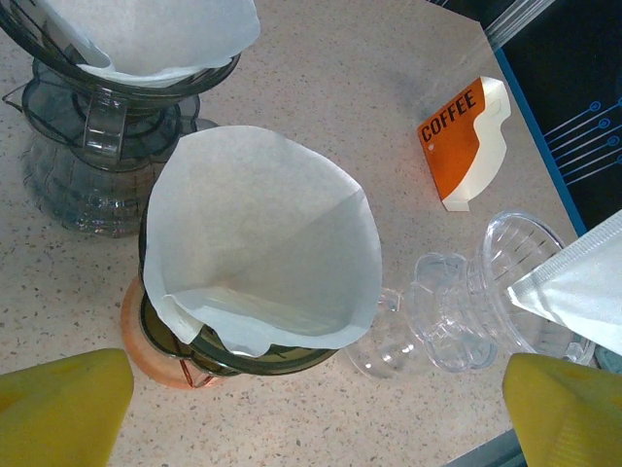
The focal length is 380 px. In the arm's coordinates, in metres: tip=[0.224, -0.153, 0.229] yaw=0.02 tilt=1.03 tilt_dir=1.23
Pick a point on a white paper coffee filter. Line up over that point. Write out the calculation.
White paper coffee filter: pixel (264, 243)
Where the gripper would land: (160, 401)
Error right in the picture ~ 0.021 m
Error up in the picture ~ 0.076 m
Picture right, in the arm's axes = (cos(yaw), sin(yaw)) = (cos(0.02), sin(0.02)) = (1.000, 0.020)
Picture up, in the arm's axes = (-sin(yaw), cos(yaw)) = (-0.020, 1.000)
Move = error right * picture right + error up * picture up = 0.021 * (1.000, 0.020) + 0.076 * (-0.020, 1.000) = (0.019, 0.076) m
New position = tip + move = (0.224, -0.153) + (0.019, 0.076) = (0.243, -0.077) m
Distance to move = sqrt(0.019**2 + 0.076**2) = 0.078 m
Already lined up (within 0.02 m)? 0.078 >= 0.02, so no
